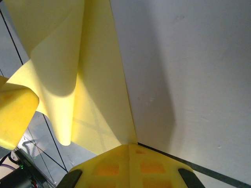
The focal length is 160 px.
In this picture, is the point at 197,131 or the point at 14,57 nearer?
the point at 197,131

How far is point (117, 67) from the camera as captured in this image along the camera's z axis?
0.074m

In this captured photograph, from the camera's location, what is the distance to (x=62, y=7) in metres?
0.075

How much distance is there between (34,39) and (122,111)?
0.291 ft

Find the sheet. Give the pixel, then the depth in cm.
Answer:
[98, 98], 9.4 cm

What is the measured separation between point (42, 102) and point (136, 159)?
8.0 cm

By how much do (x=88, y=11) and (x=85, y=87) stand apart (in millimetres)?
45

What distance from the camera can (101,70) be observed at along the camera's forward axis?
0.082 meters

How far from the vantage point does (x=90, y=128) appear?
116 mm

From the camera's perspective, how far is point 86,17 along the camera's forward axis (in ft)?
0.240

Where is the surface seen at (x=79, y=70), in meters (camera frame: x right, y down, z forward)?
(-0.028, -0.015, 0.095)

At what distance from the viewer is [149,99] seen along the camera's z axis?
0.069 metres

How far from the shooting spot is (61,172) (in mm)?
233

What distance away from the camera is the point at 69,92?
0.098m

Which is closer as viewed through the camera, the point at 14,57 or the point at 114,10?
the point at 114,10

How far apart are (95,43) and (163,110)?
0.046 meters

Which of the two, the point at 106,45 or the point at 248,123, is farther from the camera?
the point at 106,45

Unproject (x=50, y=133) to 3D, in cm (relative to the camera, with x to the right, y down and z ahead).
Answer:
(-9.0, 4.6, 18.6)
